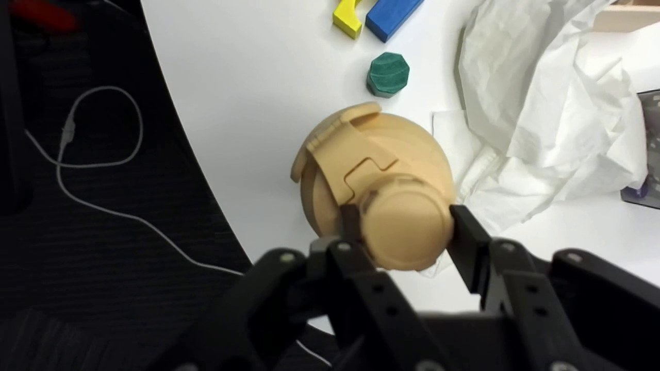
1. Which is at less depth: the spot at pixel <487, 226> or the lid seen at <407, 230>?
lid seen at <407, 230>
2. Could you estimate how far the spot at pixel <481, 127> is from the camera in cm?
40.5
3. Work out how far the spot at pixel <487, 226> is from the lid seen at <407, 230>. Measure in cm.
31.4
